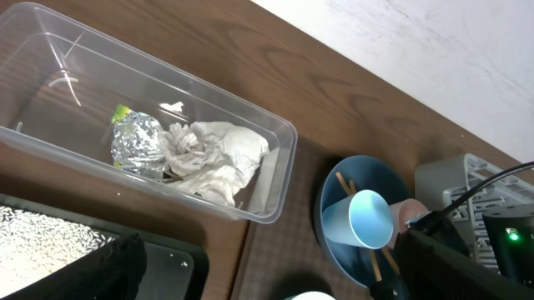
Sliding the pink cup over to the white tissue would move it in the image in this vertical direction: up.
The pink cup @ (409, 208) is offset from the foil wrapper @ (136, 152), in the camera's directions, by 0.36 m to the right, 0.08 m down and 0.07 m forward.
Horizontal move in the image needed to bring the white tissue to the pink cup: right.
